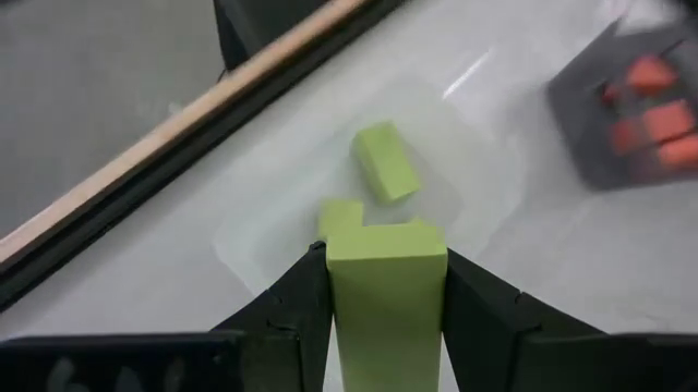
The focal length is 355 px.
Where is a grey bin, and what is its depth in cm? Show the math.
Position in the image: (576, 131)
Edge pixels: (622, 35), (622, 187)
Size in the image = 187 − 35 = 152 px
True size ≈ 13.7 cm
Depth = focal length × true size / size in the image = 355 × 13.7 / 152 = 32.0 cm
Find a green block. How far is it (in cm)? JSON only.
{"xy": [384, 162], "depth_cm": 27.7}
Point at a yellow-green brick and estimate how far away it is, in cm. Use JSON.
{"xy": [386, 285], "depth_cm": 8.8}
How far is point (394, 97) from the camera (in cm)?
32.5
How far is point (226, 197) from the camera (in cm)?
28.2
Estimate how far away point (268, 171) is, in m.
0.292
